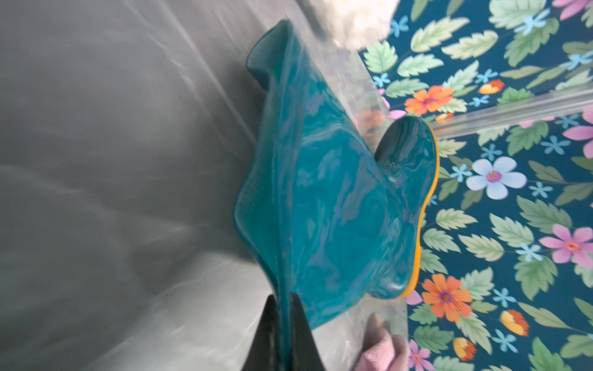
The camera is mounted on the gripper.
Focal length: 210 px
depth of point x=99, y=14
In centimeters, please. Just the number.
8.9

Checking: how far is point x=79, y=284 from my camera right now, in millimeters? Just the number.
78

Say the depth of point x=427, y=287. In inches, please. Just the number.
18.9

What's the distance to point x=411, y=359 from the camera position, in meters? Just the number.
0.470

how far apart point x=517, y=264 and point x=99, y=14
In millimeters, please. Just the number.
650

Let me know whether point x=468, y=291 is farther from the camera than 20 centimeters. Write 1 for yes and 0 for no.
1

